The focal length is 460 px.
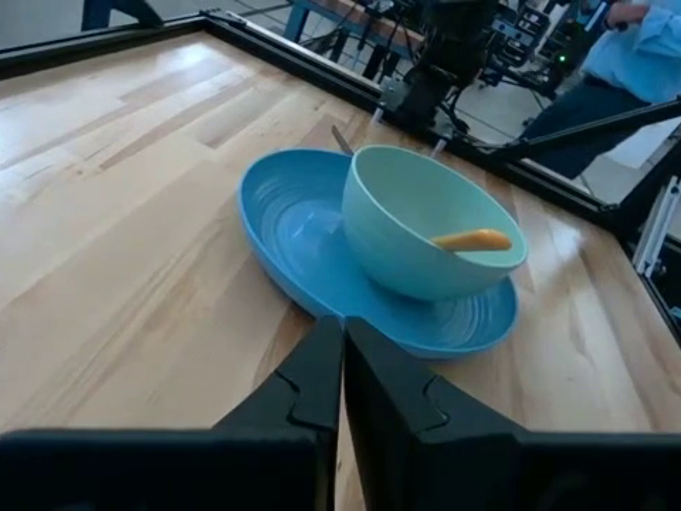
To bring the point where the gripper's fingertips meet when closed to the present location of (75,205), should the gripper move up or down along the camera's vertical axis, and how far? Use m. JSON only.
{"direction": "up", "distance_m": 0.056}

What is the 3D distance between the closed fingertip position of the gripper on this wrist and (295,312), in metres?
0.215

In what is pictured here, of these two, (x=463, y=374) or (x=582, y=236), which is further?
(x=582, y=236)

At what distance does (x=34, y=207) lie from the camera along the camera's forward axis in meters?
0.294

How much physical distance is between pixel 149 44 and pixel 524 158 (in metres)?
0.566

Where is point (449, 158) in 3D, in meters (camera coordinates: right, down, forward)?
(0.164, -0.148, 0.716)

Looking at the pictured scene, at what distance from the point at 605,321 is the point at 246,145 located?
42.3cm

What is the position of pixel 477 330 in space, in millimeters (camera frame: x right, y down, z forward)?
(104, 57, 358)

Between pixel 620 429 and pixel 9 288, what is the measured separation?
44.0 cm

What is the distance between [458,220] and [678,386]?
0.272m

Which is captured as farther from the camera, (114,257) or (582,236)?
(582,236)

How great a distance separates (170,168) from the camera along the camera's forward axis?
0.396 m

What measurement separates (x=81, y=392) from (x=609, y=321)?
19.85 inches

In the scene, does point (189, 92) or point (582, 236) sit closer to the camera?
point (189, 92)

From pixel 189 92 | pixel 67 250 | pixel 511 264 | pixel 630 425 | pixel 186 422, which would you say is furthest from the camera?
pixel 189 92

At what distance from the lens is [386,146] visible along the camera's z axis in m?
0.396

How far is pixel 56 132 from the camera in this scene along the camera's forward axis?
36.6 cm

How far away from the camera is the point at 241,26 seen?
2.513 ft

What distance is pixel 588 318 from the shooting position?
492 mm

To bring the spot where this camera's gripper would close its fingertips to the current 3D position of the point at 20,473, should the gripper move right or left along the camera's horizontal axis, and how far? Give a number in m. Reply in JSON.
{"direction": "left", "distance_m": 0.026}

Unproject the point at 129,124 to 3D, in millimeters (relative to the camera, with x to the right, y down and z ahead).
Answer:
(-200, -124, 420)

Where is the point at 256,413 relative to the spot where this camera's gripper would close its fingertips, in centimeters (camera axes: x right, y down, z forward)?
(-1.3, 0.2, -4.9)

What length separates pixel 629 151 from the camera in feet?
12.365

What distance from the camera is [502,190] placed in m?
0.697

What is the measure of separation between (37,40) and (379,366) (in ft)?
1.742

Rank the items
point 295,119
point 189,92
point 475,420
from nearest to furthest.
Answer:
point 475,420, point 189,92, point 295,119

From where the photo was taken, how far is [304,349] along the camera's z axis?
0.084m
